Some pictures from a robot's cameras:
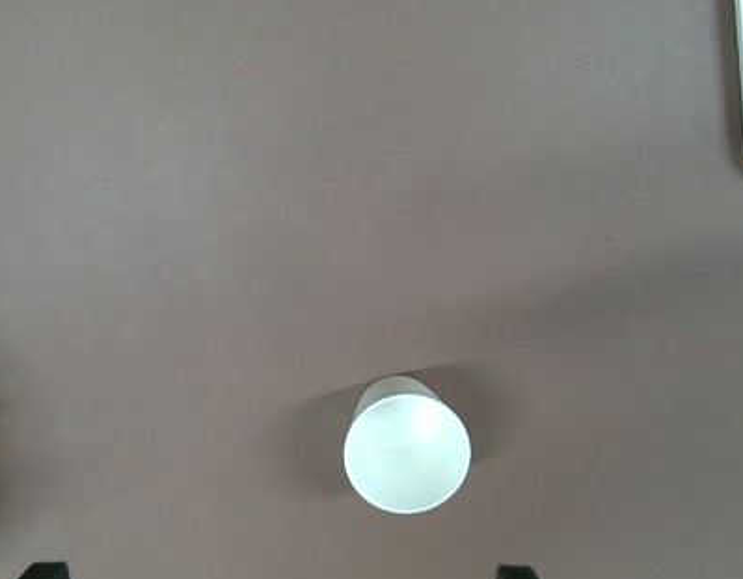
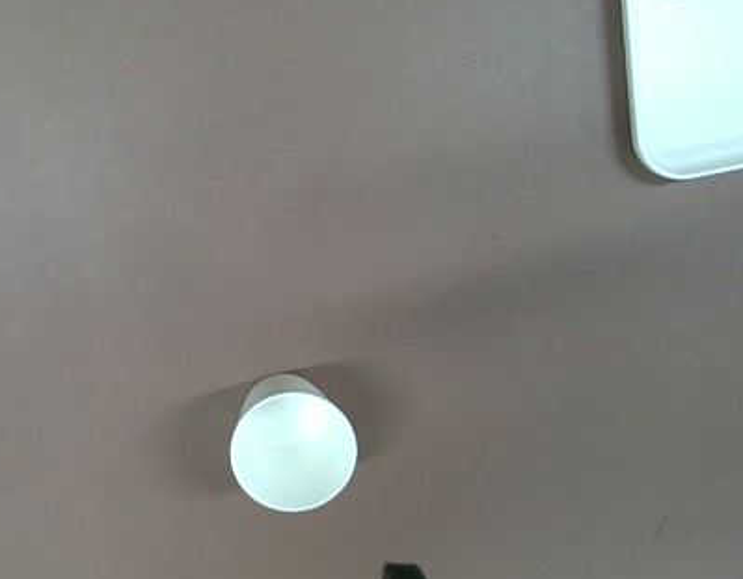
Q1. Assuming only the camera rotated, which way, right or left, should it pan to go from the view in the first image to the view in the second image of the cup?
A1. Right.

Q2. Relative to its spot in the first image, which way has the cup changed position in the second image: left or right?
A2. Left.

